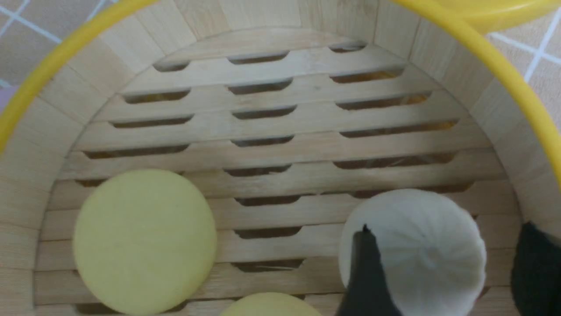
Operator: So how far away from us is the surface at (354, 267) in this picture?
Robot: 95mm
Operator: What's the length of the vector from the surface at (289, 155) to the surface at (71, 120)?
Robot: 104mm
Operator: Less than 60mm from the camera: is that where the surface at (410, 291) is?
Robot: No
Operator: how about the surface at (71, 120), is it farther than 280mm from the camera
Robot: No
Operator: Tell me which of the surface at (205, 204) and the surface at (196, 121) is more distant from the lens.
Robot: The surface at (196, 121)
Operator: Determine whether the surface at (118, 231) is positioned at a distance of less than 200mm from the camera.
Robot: Yes
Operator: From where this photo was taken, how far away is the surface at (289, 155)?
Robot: 183mm
